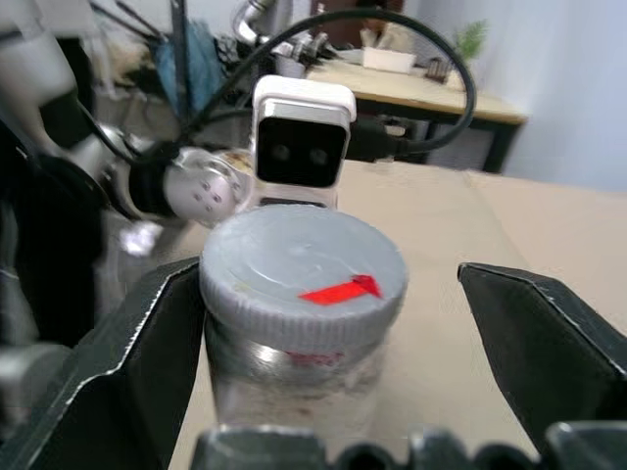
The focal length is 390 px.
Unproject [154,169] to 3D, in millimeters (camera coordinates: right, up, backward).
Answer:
(-121, 50, -302)

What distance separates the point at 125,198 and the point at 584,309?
0.313m

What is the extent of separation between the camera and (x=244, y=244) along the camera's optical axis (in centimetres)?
8.7

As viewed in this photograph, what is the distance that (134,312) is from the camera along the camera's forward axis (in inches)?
2.57

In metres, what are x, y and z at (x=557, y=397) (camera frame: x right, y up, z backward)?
(0.043, -0.028, -0.065)

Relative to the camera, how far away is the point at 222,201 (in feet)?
0.974

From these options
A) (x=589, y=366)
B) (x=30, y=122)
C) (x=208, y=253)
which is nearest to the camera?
(x=589, y=366)

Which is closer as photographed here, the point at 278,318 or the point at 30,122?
the point at 278,318

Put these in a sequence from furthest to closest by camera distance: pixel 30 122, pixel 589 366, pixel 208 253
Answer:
1. pixel 30 122
2. pixel 208 253
3. pixel 589 366

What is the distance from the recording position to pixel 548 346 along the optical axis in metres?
0.068

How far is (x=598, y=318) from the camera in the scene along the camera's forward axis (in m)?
0.066

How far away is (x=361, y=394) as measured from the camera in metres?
0.081

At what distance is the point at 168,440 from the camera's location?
0.066 m

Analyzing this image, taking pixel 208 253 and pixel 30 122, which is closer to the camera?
pixel 208 253

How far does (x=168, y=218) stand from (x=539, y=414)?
0.310 m

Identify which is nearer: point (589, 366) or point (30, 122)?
point (589, 366)

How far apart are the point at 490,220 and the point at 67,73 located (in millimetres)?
512

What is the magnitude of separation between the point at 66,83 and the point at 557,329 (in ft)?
1.068

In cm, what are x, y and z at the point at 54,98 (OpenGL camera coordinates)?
(-17.7, 9.5, -26.7)

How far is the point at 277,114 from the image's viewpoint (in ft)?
0.538

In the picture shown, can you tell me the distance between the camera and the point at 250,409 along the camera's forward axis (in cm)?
8.6
